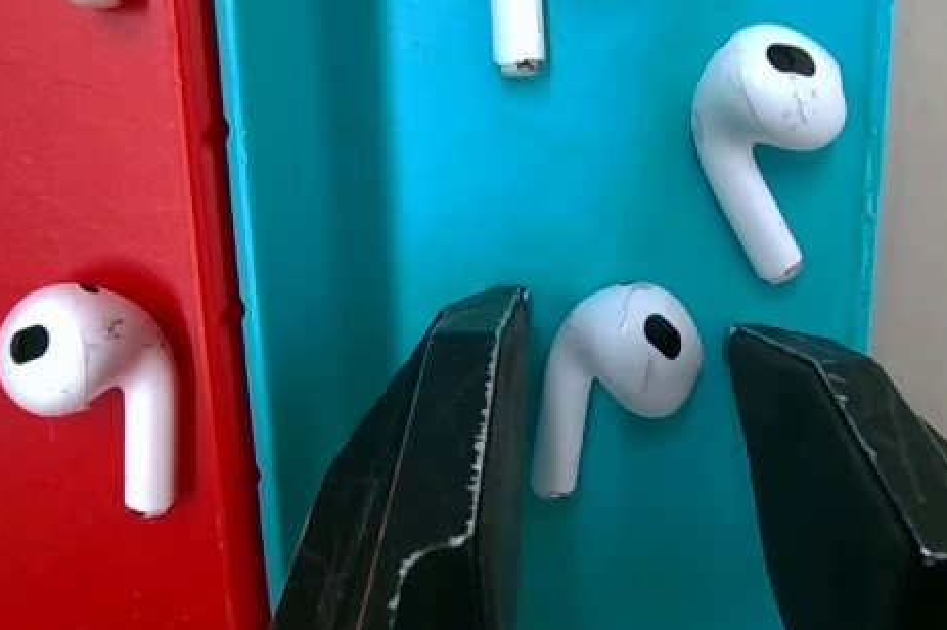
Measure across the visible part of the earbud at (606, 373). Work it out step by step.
Actual span ≈ 2.4 cm
Endpoints: (538, 427), (686, 310)
Span in pixels = √((686 - 538)² + (427 - 310)²) = 189 px
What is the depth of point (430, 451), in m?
0.07
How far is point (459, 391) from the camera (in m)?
0.07
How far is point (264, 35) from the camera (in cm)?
8.5
